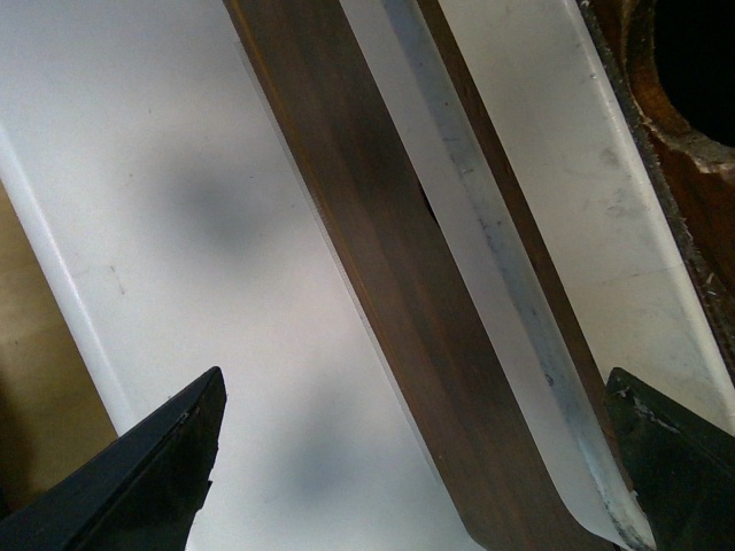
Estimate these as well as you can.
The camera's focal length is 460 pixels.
In terms of distance to the camera, which is greater: point (101, 371) or point (665, 280)? Reply in plain English. Point (101, 371) is deeper.
Point (517, 290) closer than 200 mm to the lens? yes
Which is nearest the camera out of point (168, 144) and point (686, 490)? Reply in plain English. point (686, 490)
Point (462, 148) — depth? Reply in plain English. Approximately 82 mm.
Camera-to-point (508, 103) range? Reply in plain English. About 101 mm.
If you stretched a string from point (462, 148) straight to point (686, 490), how long would it be? Reply in plain English. Looks like 71 mm.
How far is point (168, 144) to point (508, 103)? Reply in plain English. Looks like 184 mm.
